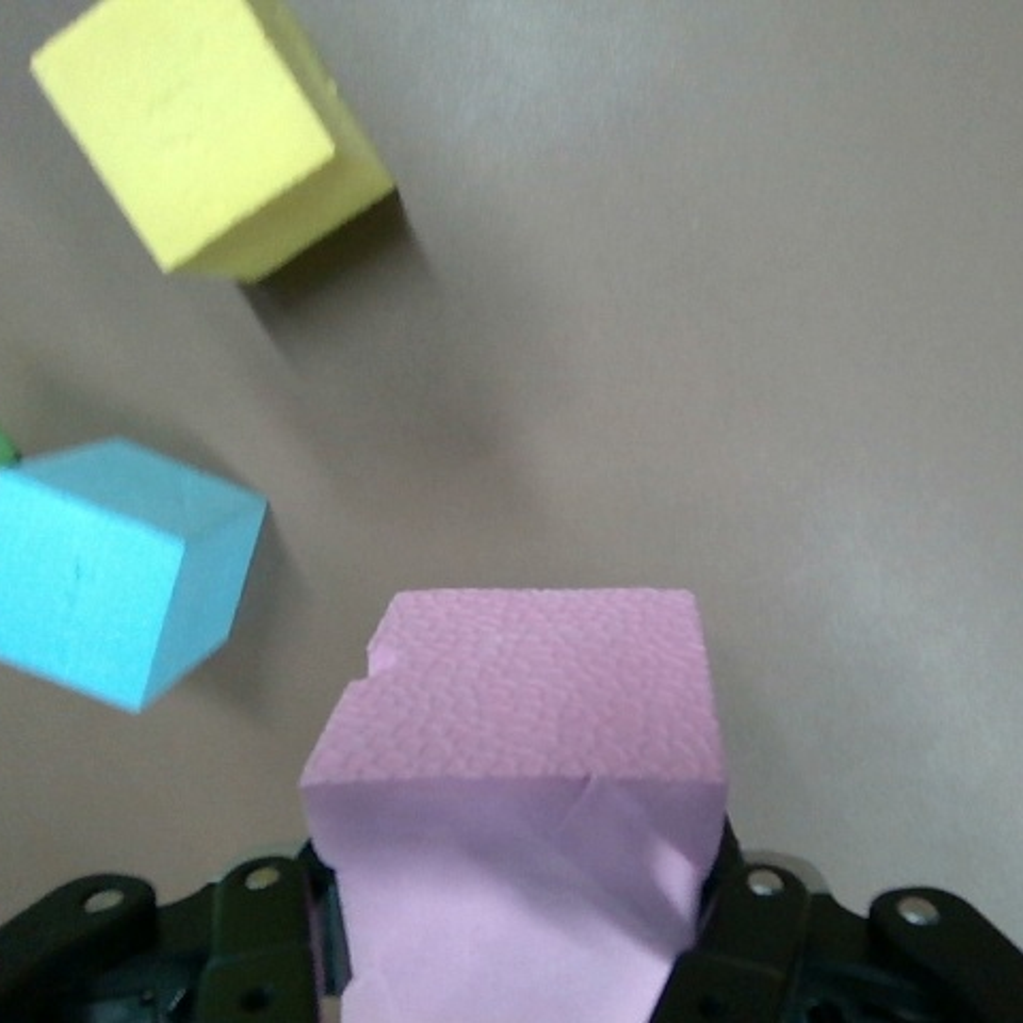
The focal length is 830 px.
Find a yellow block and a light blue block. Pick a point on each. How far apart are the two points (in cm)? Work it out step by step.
Yellow block: pixel (199, 126), depth ≈ 21.6 cm
Light blue block: pixel (105, 567), depth ≈ 24.4 cm
Difference in the image plane ≈ 12.5 cm
Depth difference = 24.4 − 21.6 = 2.8 cm
Straight-line distance = √(difference in the image plane² + depth difference²) = √(12.5² + 2.8²) = 12.8 cm
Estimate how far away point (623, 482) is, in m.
0.294
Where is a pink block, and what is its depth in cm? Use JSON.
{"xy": [518, 749], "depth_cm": 11.8}
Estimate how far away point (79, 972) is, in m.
0.097
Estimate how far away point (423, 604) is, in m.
0.158
